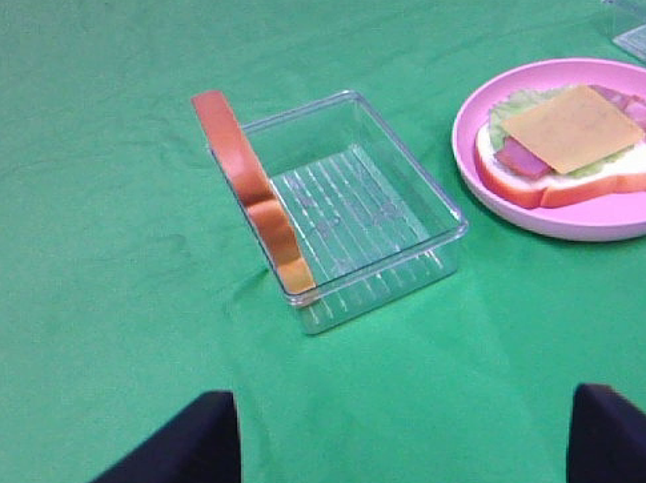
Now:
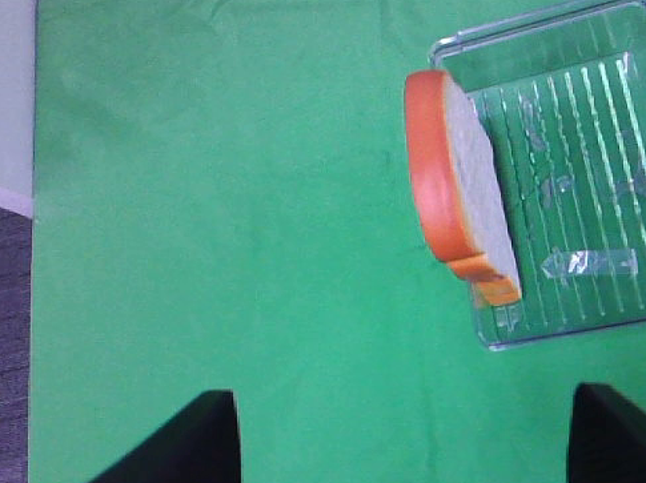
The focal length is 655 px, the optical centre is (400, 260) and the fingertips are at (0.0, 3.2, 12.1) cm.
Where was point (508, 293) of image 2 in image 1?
[304, 281]
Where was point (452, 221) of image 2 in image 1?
[252, 171]
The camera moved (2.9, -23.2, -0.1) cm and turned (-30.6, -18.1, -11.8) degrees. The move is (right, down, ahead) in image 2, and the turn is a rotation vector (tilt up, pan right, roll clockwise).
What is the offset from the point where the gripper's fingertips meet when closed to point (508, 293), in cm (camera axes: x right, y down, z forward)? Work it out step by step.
Same point in image 1: (304, 281)
Lens distortion: small
Without the rotation = (304, 281) rotated by (30.6, 18.1, 11.8) degrees = (556, -102)
Disparity in y = -102 − 293 = -395 px
Pixels from centre = -102 − 260 = -362 px
Depth = (focal length × move down − pixels from centre × move ahead) / disparity = (655 × (-23.2) − (-362) × (-0.1)) / (-395) = (-15196 − 36.2) / (-395) = -15232.2 / (-395) = 38.6 cm
Right of the camera = (x − centre x) × depth / focal length = (508 − 400) × 38.6 / 655 = 6.4 cm
Down from the camera = (y − centre y) × depth / focal length = (293 − 260) × 38.6 / 655 = 1.9 cm
From the fingertips = (right, down, depth) − fingertips = (6.4, 1.9, 38.6) − (0.0, 3.2, 12.1) = (6.4, -1.3, 26.5) cm
Between the fingers? no
